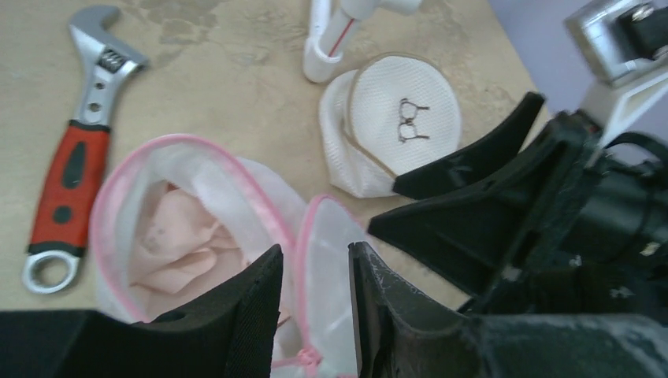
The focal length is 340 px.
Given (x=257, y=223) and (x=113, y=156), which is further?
(x=113, y=156)

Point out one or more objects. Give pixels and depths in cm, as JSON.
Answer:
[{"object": "pale pink bra", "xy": [177, 237], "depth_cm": 21.2}, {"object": "red-handled wrench", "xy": [74, 165], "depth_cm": 26.1}]

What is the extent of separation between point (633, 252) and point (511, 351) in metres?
0.200

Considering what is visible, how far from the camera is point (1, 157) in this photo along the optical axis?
257 millimetres

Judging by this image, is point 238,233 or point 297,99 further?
point 297,99

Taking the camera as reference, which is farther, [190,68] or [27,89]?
[190,68]

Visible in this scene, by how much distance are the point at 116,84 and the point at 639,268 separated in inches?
15.73

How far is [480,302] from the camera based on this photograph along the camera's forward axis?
189 millimetres

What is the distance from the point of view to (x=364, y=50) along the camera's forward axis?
44.7 centimetres

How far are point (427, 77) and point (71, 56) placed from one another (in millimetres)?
370

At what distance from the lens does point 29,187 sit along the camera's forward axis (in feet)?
0.848

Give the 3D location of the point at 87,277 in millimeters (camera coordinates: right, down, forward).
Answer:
(-194, 66, 258)

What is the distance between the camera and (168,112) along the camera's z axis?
31.9 cm

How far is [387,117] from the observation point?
403 millimetres

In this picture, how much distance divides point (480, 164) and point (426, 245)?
85mm

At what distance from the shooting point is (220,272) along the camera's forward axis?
23.3 cm

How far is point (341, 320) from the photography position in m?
0.253

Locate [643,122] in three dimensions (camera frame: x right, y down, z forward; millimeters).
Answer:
(473, -108, 520)
